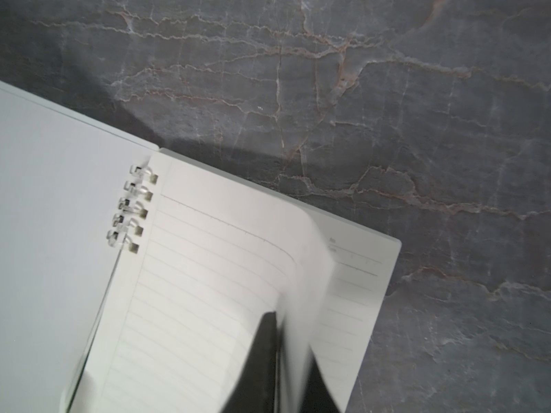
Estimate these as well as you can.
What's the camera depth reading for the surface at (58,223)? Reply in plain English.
From where the picture was taken, the surface at (58,223) is about 146 millimetres away.
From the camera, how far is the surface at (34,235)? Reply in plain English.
From the lens, the surface at (34,235) is about 148 millimetres away.
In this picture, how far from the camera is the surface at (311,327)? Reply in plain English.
The z-distance from the camera to the surface at (311,327) is 135 millimetres.
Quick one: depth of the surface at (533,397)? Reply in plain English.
The range from the camera to the surface at (533,397) is 125 millimetres.
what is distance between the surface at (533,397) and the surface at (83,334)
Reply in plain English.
The 3D distance between the surface at (533,397) and the surface at (83,334) comes to 259 millimetres.
